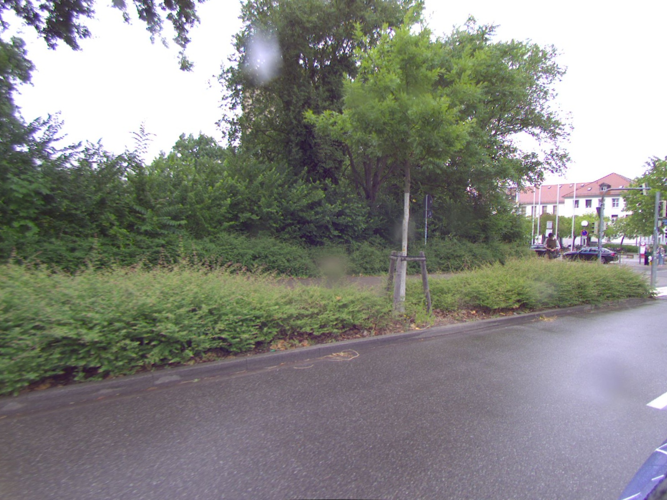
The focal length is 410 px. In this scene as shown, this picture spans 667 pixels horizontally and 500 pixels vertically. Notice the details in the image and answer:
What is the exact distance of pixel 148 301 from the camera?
4107mm

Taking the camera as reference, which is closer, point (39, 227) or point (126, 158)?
point (39, 227)

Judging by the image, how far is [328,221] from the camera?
14.5 metres

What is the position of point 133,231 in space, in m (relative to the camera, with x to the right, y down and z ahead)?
(-5.04, -0.46, 10.45)

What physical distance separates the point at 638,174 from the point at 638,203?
13.0 feet

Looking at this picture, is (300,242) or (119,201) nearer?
(119,201)

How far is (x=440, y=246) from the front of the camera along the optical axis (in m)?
16.9

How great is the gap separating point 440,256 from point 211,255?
31.0 feet

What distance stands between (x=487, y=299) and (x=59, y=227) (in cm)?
955

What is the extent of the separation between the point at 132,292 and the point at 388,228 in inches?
520

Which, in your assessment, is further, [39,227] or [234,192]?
[234,192]

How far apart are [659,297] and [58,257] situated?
647 inches

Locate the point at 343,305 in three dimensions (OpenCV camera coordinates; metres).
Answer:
(0.16, 0.79, 6.19)

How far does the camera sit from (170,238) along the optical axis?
10.5 meters

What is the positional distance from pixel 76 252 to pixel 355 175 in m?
13.8

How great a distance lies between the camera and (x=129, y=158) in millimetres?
11314

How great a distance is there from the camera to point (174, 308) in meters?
4.69

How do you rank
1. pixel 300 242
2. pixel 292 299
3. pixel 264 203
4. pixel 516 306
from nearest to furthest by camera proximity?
pixel 292 299 → pixel 516 306 → pixel 264 203 → pixel 300 242

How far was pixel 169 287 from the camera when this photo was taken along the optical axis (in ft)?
15.8

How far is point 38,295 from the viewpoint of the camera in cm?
443

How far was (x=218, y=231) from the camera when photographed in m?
12.1

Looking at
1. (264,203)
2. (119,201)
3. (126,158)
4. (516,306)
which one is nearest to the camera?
(516,306)

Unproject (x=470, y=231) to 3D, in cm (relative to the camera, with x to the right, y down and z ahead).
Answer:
(639, -84, 1927)
